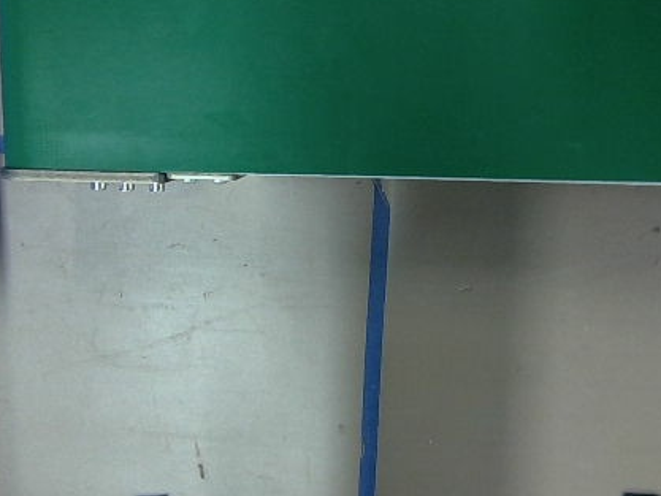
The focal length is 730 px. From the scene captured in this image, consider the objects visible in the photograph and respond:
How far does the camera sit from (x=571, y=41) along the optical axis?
0.341 m

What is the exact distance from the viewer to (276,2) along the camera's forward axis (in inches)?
13.40

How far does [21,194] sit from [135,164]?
0.374 ft

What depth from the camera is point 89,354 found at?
443 mm

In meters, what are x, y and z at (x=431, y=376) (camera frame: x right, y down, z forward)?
(0.061, 0.077, 0.442)

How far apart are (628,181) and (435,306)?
13.5cm

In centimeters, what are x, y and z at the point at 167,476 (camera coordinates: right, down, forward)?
(-10.0, 14.1, 45.5)

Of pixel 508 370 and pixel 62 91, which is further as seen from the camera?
pixel 508 370

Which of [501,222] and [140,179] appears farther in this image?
[501,222]

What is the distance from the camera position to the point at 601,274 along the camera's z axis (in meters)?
0.430

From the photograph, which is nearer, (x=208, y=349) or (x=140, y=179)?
(x=140, y=179)

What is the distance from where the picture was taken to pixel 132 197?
0.427m

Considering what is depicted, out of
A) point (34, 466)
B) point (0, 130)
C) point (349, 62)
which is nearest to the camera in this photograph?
point (349, 62)

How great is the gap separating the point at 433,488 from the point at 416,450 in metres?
0.027

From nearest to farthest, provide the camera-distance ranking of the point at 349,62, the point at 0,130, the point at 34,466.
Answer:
the point at 349,62
the point at 0,130
the point at 34,466

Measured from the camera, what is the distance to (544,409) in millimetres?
444

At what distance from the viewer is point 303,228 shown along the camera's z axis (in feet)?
1.405

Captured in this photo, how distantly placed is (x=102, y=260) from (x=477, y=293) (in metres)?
0.222

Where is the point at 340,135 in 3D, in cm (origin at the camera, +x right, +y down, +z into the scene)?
(0.5, -5.3, 34.9)

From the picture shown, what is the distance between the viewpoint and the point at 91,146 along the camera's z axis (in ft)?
1.154

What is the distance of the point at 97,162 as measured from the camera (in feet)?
1.158

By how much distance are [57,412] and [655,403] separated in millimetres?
362

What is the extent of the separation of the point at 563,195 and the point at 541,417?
0.135 m
